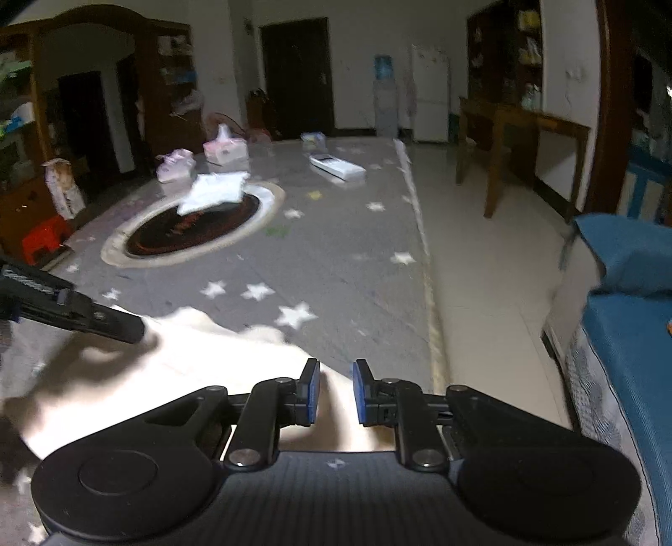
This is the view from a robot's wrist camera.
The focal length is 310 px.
<question>depth of the spot at (239, 173)
[A] 59 centimeters
[B] 250 centimeters
[C] 29 centimeters
[D] 122 centimeters</question>
<answer>[A] 59 centimeters</answer>
<question>Need depth of the wooden desk located at (497, 142) from the camera.
[A] 1219 centimeters
[B] 618 centimeters
[C] 159 centimeters
[D] 314 centimeters</question>
<answer>[C] 159 centimeters</answer>
<question>Which is nearest the camera out of the spot at (382, 332) and the spot at (286, 421)?
[A] the spot at (382, 332)
[B] the spot at (286, 421)</question>
<answer>[B] the spot at (286, 421)</answer>
<question>Let me know the depth of the spot at (344, 261).
[A] 31 centimeters
[B] 68 centimeters</question>
<answer>[A] 31 centimeters</answer>
